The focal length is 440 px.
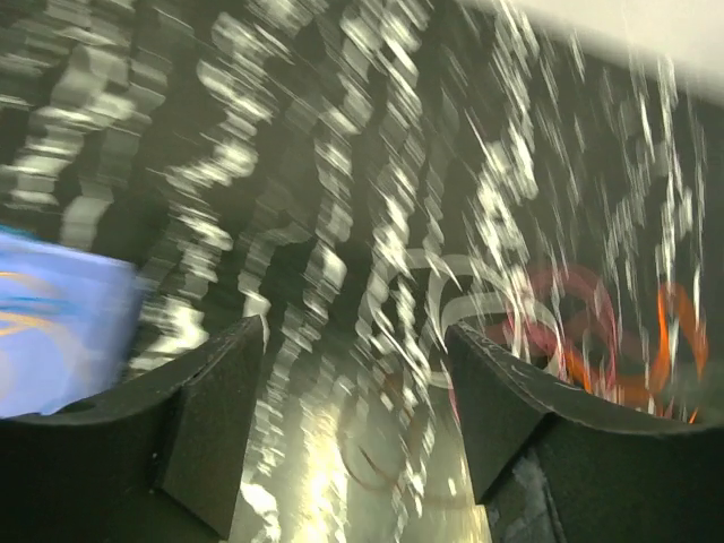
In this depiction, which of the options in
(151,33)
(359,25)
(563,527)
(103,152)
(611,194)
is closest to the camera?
(563,527)

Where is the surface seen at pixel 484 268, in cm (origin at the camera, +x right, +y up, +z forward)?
(11.3, 0.7, 41.3)

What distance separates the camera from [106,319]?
1.051 feet

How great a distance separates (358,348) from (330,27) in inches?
12.11

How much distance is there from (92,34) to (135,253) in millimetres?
192

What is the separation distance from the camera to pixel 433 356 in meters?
0.38

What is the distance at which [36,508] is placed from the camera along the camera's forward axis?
1.82 inches

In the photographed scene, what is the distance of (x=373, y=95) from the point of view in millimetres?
420

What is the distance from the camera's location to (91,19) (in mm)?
365

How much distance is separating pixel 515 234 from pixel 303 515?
0.31m

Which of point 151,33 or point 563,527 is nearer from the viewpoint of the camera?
point 563,527

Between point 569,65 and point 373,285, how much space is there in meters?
0.35

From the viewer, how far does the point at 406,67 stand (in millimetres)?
437

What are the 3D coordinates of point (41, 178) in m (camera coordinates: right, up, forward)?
(-0.244, 0.074, 0.330)

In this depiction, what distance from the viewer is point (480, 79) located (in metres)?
0.46

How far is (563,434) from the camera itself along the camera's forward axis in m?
0.07

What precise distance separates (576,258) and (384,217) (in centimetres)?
20.4

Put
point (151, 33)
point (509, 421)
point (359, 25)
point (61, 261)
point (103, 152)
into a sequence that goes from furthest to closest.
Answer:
point (359, 25), point (151, 33), point (103, 152), point (61, 261), point (509, 421)

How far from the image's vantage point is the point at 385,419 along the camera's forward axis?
360 millimetres

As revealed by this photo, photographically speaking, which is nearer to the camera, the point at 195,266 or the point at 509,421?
the point at 509,421

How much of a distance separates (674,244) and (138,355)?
0.54 m

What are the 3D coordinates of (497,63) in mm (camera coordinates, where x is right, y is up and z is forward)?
(143, 227, 468)

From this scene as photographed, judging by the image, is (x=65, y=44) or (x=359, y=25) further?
(x=359, y=25)
